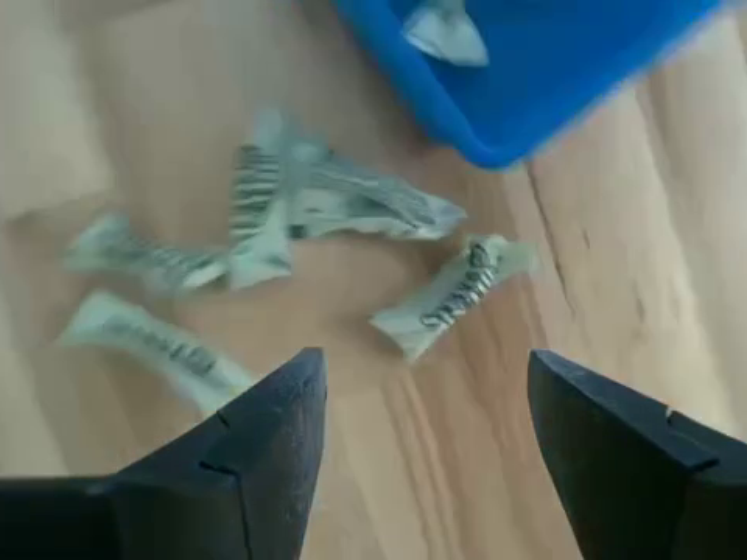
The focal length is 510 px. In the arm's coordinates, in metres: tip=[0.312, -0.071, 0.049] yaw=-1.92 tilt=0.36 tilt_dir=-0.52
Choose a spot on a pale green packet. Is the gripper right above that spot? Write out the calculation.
Pale green packet: pixel (494, 257)
Spot straight below the gripper: (407, 337)
Offset right in the image ≈ 0.029 m
Offset up in the image ≈ 0.026 m
Image right, in the arm's axes = (cos(yaw), sin(yaw)) = (cos(-1.92), sin(-1.92)) = (-0.342, -0.940)
Image up, in the arm's axes = (-sin(yaw), cos(yaw)) = (0.940, -0.342)
Move = offset right · image right + offset up · image up = 0.029 · (-0.342, -0.940) + 0.026 · (0.940, -0.342) = (0.015, -0.036) m
New position = tip + move = (0.312, -0.071) + (0.015, -0.036) = (0.327, -0.107) m
Distance to move = √(0.015² + (-0.036)²) = 0.039 m
Lined up (within 0.02 m)? 0.039 ≥ 0.02, so no
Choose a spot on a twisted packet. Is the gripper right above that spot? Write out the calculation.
Twisted packet: pixel (176, 271)
Spot straight below the gripper: (407, 337)
Offset right in the image ≈ -0.074 m
Offset up in the image ≈ 0.022 m
Image right, in the arm's axes = (cos(yaw), sin(yaw)) = (cos(-1.92), sin(-1.92)) = (-0.342, -0.940)
Image up, in the arm's axes = (-sin(yaw), cos(yaw)) = (0.940, -0.342)
Move = offset right · image right + offset up · image up = -0.074 · (-0.342, -0.940) + 0.022 · (0.940, -0.342) = (0.046, 0.062) m
New position = tip + move = (0.312, -0.071) + (0.046, 0.062) = (0.358, -0.009) m
Distance to move = √(0.046² + 0.062²) = 0.077 m
Lined up (within 0.02 m)? 0.077 ≥ 0.02, so no
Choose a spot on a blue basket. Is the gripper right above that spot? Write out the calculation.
Blue basket: pixel (570, 45)
Spot straight below the gripper: (407, 337)
Offset right in the image ≈ 0.052 m
Offset up in the image ≈ 0.097 m
Image right, in the arm's axes = (cos(yaw), sin(yaw)) = (cos(-1.92), sin(-1.92)) = (-0.342, -0.940)
Image up, in the arm's axes = (-sin(yaw), cos(yaw)) = (0.940, -0.342)
Move = offset right · image right + offset up · image up = 0.052 · (-0.342, -0.940) + 0.097 · (0.940, -0.342) = (0.073, -0.082) m
New position = tip + move = (0.312, -0.071) + (0.073, -0.082) = (0.385, -0.153) m
Distance to move = √(0.073² + (-0.082)²) = 0.110 m
Lined up (within 0.02 m)? 0.110 ≥ 0.02, so no
